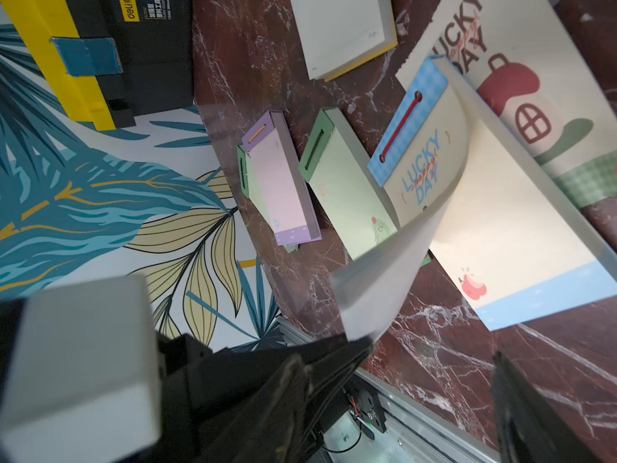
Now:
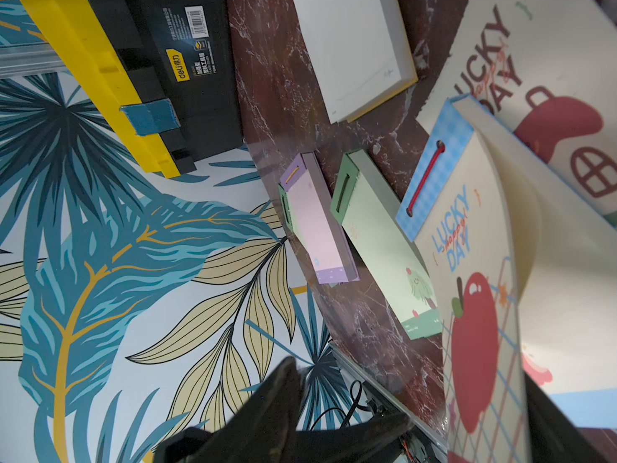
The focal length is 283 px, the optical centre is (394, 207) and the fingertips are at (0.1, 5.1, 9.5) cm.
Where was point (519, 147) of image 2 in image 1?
[480, 101]
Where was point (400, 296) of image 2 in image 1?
[362, 245]
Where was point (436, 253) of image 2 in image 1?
[405, 193]
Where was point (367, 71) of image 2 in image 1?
[353, 30]
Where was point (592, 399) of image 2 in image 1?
[513, 301]
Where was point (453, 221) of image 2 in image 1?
[424, 162]
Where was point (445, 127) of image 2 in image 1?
[424, 79]
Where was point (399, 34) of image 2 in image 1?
[386, 0]
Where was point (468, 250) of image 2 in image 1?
[436, 182]
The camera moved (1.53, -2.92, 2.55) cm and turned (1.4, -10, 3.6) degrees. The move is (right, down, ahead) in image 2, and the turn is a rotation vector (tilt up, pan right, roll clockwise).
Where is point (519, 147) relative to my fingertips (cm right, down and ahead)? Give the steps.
In image 1: (480, 101)
Lens distortion: small, but non-square pixels can throw off triangulation
Estimated depth ≈ 11.8 cm
Right of the camera = (x - centre x) * depth / focal length = (519 - 394) * 11.8 / 283 = 5.2 cm
Down from the camera = (y - centre y) * depth / focal length = (147 - 207) * 11.8 / 283 = -2.5 cm
From the fingertips = (right, down, depth) - fingertips = (5.2, -2.5, 11.8) - (0.1, 5.1, 9.5) = (5.1, -7.6, 2.3) cm
Would closing now pinch that exact spot? no
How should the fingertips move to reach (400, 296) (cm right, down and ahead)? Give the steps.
In image 1: (362, 245)
Lens distortion: small, but non-square pixels can throw off triangulation
Estimated depth ≈ 24.5 cm
Right of the camera ≈ 0.5 cm
Down from the camera ≈ 7.1 cm
From the fingertips = (right, down, depth) - fingertips = (0.5, 7.1, 24.5) - (0.1, 5.1, 9.5) = (0.4, 2.0, 15.0) cm
Would closing now pinch that exact spot? no
